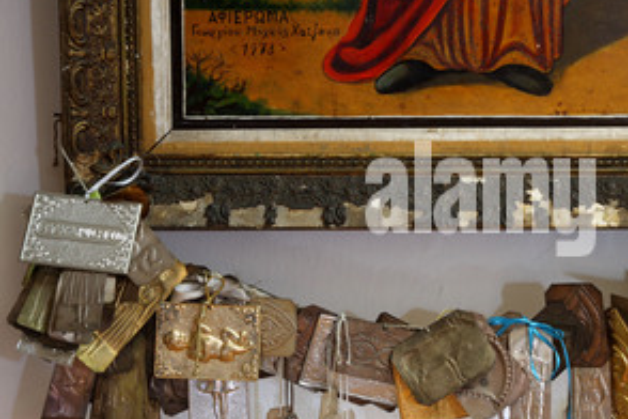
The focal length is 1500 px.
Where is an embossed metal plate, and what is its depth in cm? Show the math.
Location: (82, 234)
Edge pixels: (26, 231), (135, 236)
Span in pixels = sqrt((135 - 26)^2 + (236 - 231)^2) = 109 px
Physical span ≈ 5.8 cm
Depth = focal length * physical span / span in pixels = 1500 * 5.8 / 109 = 79.8 cm
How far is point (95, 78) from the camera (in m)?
0.818
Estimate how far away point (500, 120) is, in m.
0.839
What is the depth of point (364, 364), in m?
0.824
